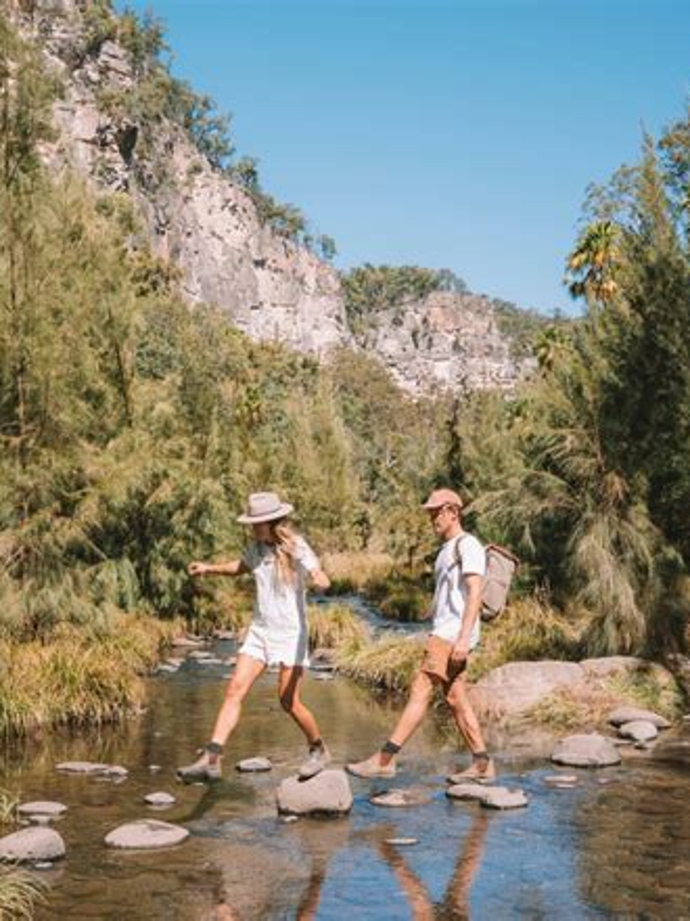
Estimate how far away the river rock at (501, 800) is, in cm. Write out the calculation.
Endpoints: (480, 799), (528, 799)
Actual span ≈ 35.2 cm
Span in the image = 528 − 480 = 48 px
Focal length ≈ 1060 px
Depth = focal length × actual span ÷ span in the image = 1060 × 35.2 ÷ 48 = 777.3 cm
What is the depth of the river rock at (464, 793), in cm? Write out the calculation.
Endpoints: (445, 791), (488, 792)
Actual span ≈ 32.7 cm
Span in the image = √((488 − 445)² + (792 − 791)²) = 43 px
Depth = focal length × actual span ÷ span in the image = 1060 × 32.7 ÷ 43 = 806.1 cm
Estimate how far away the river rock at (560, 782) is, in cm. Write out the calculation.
Endpoints: (544, 781), (577, 781)
Actual span ≈ 27.2 cm
Span in the image = 577 − 544 = 33 px
Depth = focal length × actual span ÷ span in the image = 1060 × 27.2 ÷ 33 = 873.7 cm
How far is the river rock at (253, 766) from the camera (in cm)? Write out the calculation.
Endpoints: (235, 765), (272, 764)
Actual span ≈ 32.9 cm
Span in the image = √((272 − 235)² + (765 − 764)²) = 37 px
Depth = focal length × actual span ÷ span in the image = 1060 × 32.9 ÷ 37 = 942.5 cm
